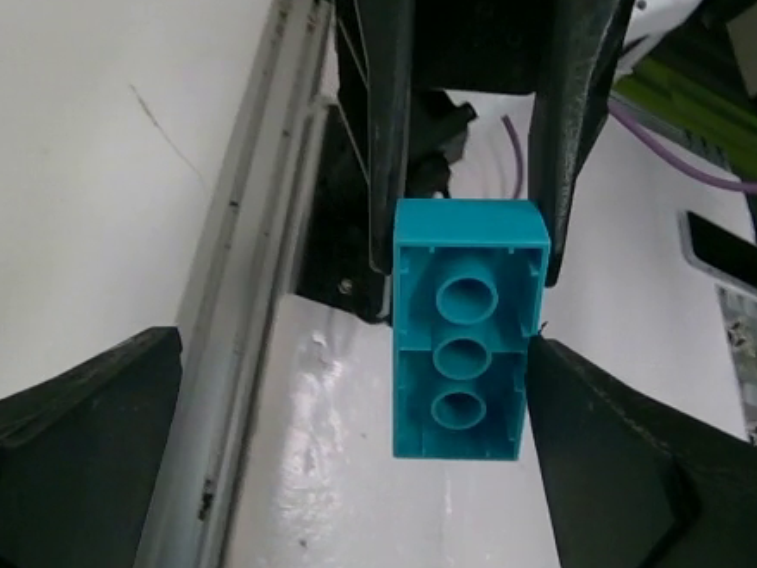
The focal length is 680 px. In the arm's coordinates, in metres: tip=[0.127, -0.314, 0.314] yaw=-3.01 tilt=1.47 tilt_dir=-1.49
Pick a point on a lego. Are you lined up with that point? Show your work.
Lego: at (466, 328)
Going straight down, the gripper lands at: (126, 564)
Error right in the picture ≈ 0.021 m
Error up in the picture ≈ 0.003 m
Picture right, in the arm's axes = (cos(yaw), sin(yaw)) = (cos(-3.01), sin(-3.01)) = (-0.991, -0.131)
Picture up, in the arm's axes = (-sin(yaw), cos(yaw)) = (0.131, -0.991)
Move = error right * picture right + error up * picture up = 0.021 * (-0.991, -0.131) + 0.003 * (0.131, -0.991) = (-0.020, -0.006) m
Goal = tip + move = (0.127, -0.314) + (-0.020, -0.006) = (0.107, -0.320) m
Length of the move = sqrt((-0.020)^2 + (-0.006)^2) = 0.021 m
Lined up (within 0.02 m)? 0.021 >= 0.02, so no
